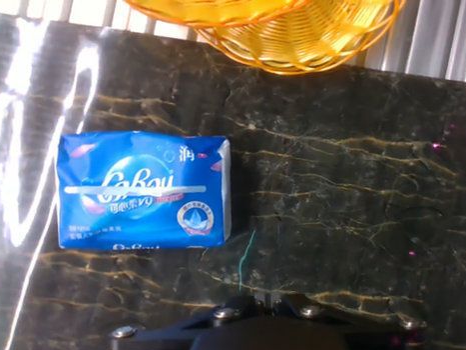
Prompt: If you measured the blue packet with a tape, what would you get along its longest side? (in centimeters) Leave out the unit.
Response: 14.1

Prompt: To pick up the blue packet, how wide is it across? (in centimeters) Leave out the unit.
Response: 10.1

